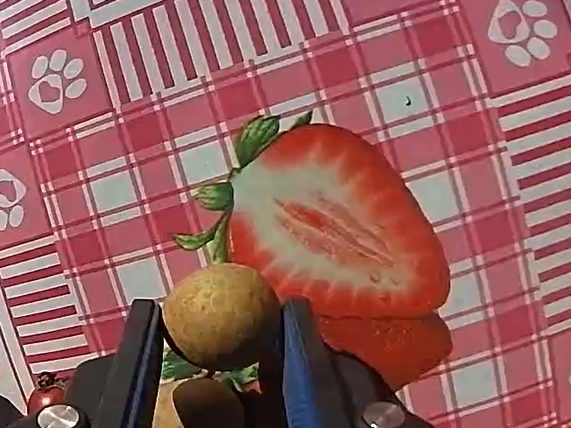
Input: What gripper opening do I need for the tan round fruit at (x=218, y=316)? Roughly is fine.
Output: 2 centimetres
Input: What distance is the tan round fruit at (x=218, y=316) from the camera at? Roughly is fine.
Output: 11 centimetres
